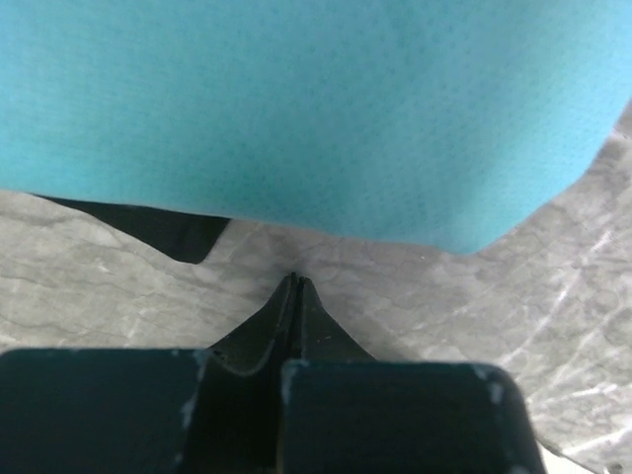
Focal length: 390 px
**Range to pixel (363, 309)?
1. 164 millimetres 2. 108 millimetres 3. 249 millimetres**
1

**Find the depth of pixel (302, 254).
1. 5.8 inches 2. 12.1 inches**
1

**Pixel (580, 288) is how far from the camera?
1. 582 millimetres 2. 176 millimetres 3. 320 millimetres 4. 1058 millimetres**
2

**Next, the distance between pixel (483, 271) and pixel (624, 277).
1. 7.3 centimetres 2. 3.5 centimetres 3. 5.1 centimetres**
1

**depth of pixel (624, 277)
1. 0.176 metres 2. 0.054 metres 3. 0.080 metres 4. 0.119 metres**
1

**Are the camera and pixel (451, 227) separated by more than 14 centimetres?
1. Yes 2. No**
2

